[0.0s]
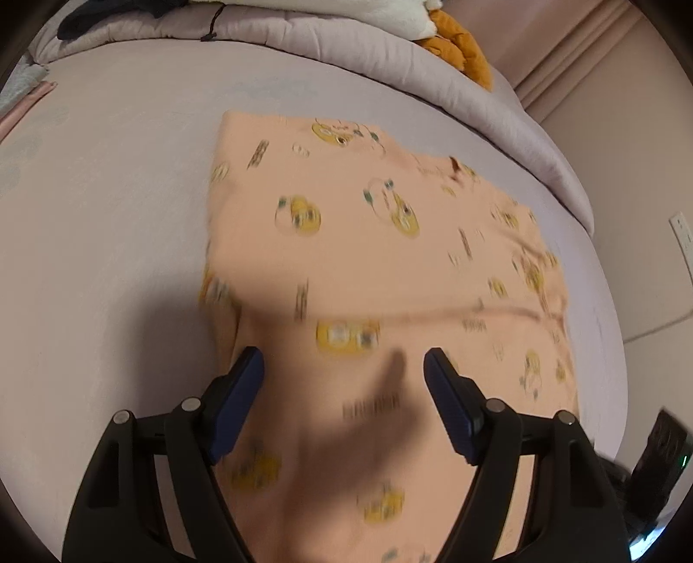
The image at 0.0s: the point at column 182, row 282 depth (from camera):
14 centimeters
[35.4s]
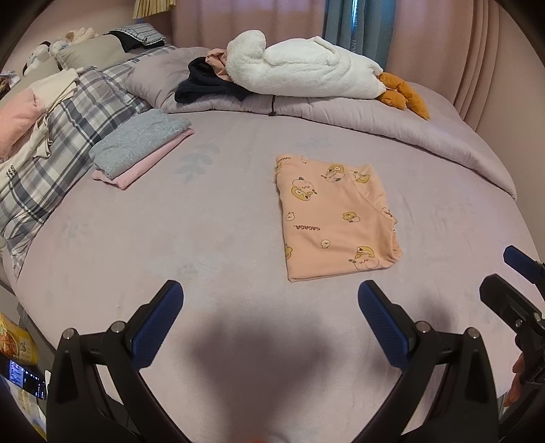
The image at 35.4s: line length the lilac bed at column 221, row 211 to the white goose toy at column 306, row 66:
43 centimeters
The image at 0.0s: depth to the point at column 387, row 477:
13 centimeters
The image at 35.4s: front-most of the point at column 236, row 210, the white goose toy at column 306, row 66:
the point at column 236, row 210
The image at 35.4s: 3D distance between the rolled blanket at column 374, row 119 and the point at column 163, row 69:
76 centimeters
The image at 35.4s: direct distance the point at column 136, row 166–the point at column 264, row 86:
38 centimeters
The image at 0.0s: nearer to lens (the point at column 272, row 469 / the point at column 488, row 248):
the point at column 272, row 469
